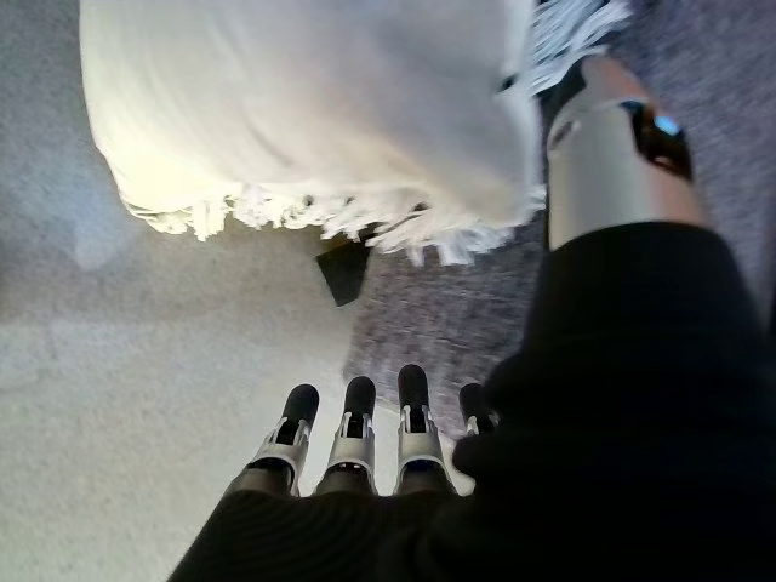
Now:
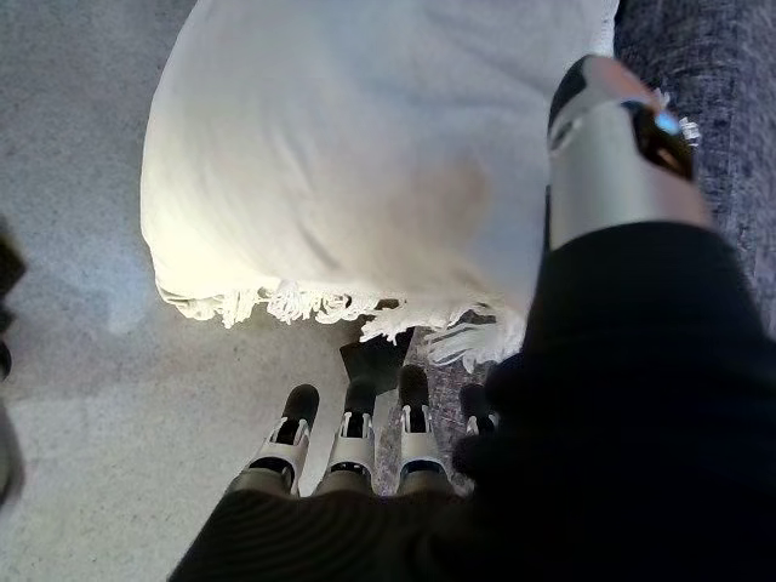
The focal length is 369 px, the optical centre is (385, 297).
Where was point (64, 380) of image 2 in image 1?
[50, 296]
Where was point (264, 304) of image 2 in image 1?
[233, 213]
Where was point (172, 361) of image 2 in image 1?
[153, 275]
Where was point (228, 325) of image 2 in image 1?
[202, 238]
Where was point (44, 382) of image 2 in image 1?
[31, 300]
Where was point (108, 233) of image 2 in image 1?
[61, 146]
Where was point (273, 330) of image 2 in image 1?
[248, 242]
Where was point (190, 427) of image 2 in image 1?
[182, 334]
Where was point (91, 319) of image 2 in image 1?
[63, 237]
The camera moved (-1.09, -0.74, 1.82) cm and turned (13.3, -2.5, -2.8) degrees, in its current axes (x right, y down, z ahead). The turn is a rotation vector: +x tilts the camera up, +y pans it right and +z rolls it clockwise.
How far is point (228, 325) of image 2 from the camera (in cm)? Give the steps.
In image 1: (202, 238)
Lens distortion: small
Without the rotation = (202, 238) rotated by (-13.3, 2.5, 2.8) degrees = (225, 316)
Parallax in y = 316 - 325 = -9 px, too small to triangulate
Depth by eye: about 36.9 cm
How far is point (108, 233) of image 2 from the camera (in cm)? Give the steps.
In image 1: (61, 146)
Lens distortion: small
Without the rotation = (61, 146) rotated by (-13.3, 2.5, 2.8) degrees = (113, 229)
Parallax in x = 113 - 108 = 5 px, too small to triangulate
Depth by eye: about 32.2 cm
